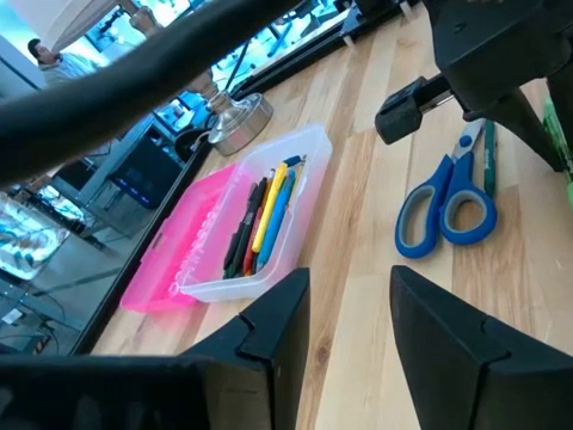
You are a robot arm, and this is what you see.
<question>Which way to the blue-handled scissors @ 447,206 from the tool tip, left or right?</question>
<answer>right</answer>
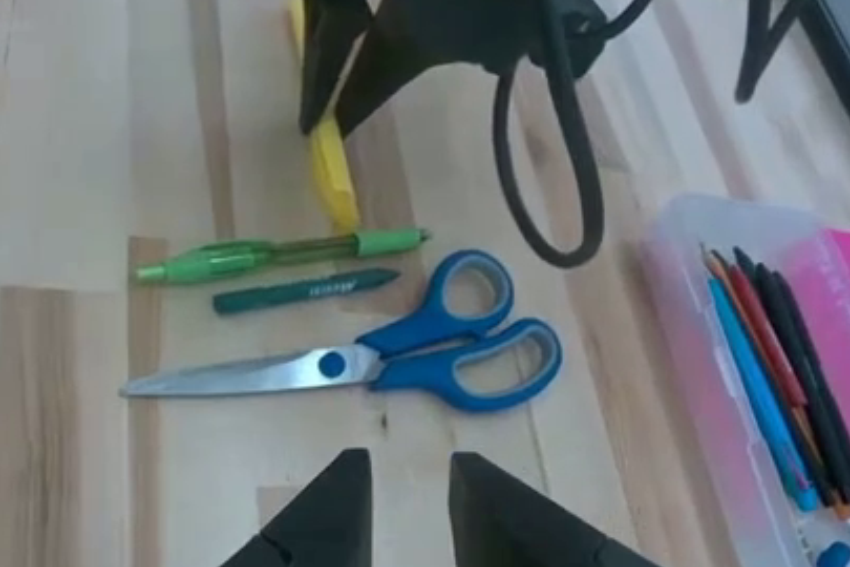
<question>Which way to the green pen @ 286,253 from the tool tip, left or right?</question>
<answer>left</answer>
